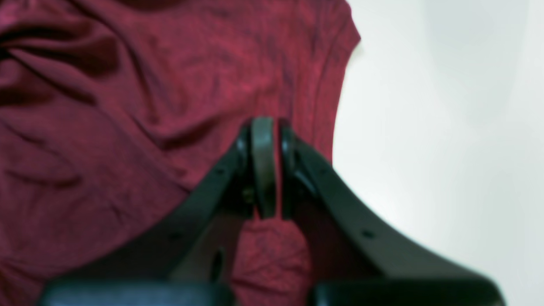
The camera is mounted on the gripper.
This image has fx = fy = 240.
[request] what's the real distance the surface at <384, 66> to the t-shirt at <125, 104>
[centimeters] Return JSON.
[reply] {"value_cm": 19.0}
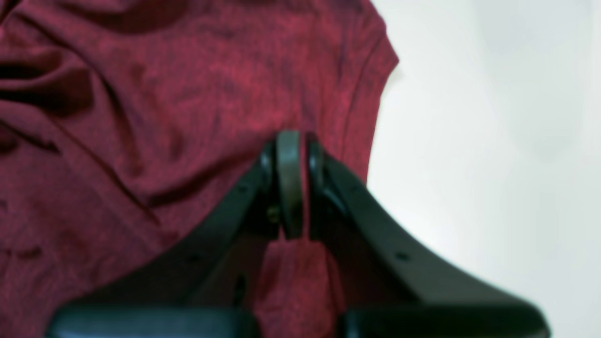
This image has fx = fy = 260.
[request] what's the real distance the surface at <216, 81> to the shirt at <187, 93>
[centimeters] Return JSON.
[reply] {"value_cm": 1.5}
